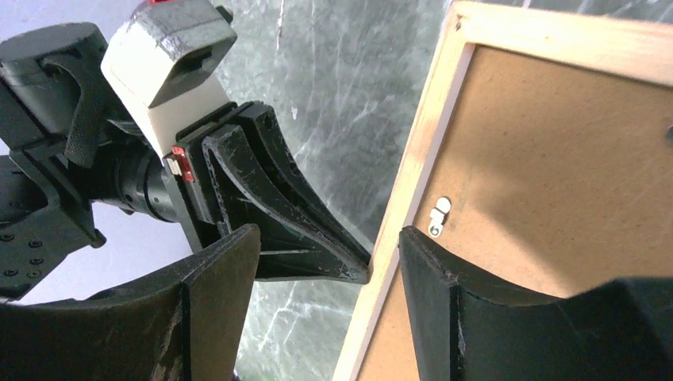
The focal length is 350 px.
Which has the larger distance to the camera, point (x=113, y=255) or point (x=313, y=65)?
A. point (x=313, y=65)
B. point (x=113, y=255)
B.
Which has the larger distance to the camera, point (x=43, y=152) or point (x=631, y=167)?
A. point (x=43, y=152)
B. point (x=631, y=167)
A.
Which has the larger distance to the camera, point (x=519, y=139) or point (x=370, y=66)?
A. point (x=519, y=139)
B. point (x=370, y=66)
B.
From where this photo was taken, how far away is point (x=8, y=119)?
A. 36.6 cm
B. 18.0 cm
B.
